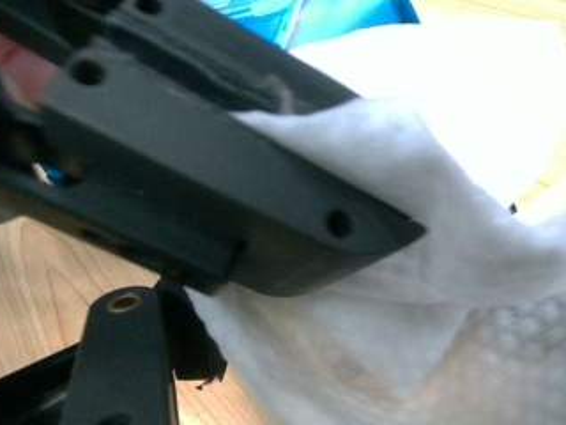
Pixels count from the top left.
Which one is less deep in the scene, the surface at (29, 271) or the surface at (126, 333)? The surface at (126, 333).
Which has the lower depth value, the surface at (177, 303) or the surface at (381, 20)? The surface at (177, 303).
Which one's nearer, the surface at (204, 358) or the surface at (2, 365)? The surface at (204, 358).
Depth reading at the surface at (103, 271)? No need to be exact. ~19cm.
